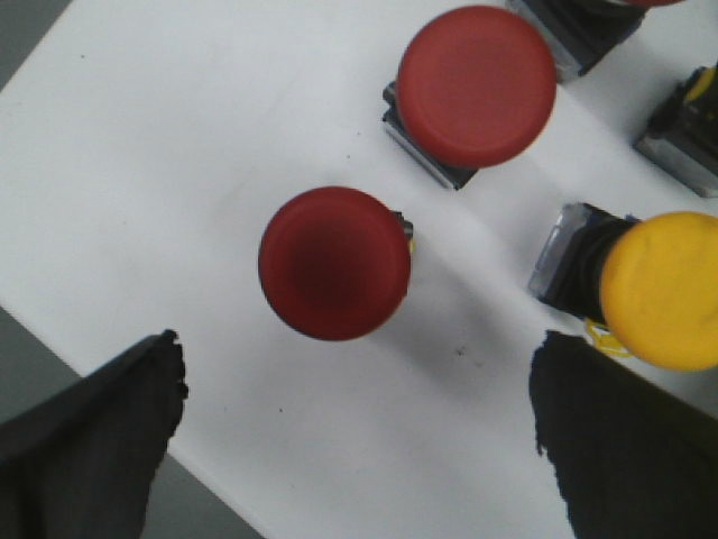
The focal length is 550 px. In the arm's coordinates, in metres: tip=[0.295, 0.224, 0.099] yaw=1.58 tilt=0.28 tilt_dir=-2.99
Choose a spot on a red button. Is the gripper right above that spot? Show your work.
Red button: pixel (477, 72)
Going straight down, the gripper lands at: (362, 310)
Gap right in the picture ≈ 0.026 m
Gap up in the picture ≈ 0.074 m
Picture right, in the arm's axes = (cos(yaw), sin(yaw)) = (cos(1.58), sin(1.58)) = (-0.009, 1.000)
Picture up, in the arm's axes = (-sin(yaw), cos(yaw)) = (-1.000, -0.009)
Move = gap right × picture right + gap up × picture up = 0.026 × (-0.009, 1.000) + 0.074 × (-1.000, -0.009) = (-0.074, 0.025) m
Goal = tip + move = (0.295, 0.224) + (-0.074, 0.025) = (0.221, 0.249) m
Distance to move = √((-0.074)² + 0.025²) = 0.078 m
Lined up (within 0.02 m)? 0.078 ≥ 0.02, so no
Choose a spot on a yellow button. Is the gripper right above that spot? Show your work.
Yellow button: pixel (659, 275)
Going straight down, the gripper lands at: (362, 310)
Gap right in the picture ≈ 0.072 m
Gap up in the picture ≈ 0.027 m
Picture right, in the arm's axes = (cos(yaw), sin(yaw)) = (cos(1.58), sin(1.58)) = (-0.009, 1.000)
Picture up, in the arm's axes = (-sin(yaw), cos(yaw)) = (-1.000, -0.009)
Move = gap right × picture right + gap up × picture up = 0.072 × (-0.009, 1.000) + 0.027 × (-1.000, -0.009) = (-0.028, 0.072) m
Goal = tip + move = (0.295, 0.224) + (-0.028, 0.072) = (0.267, 0.296) m
Distance to move = √((-0.028)² + 0.072²) = 0.077 m
Lined up (within 0.02 m)? 0.077 ≥ 0.02, so no
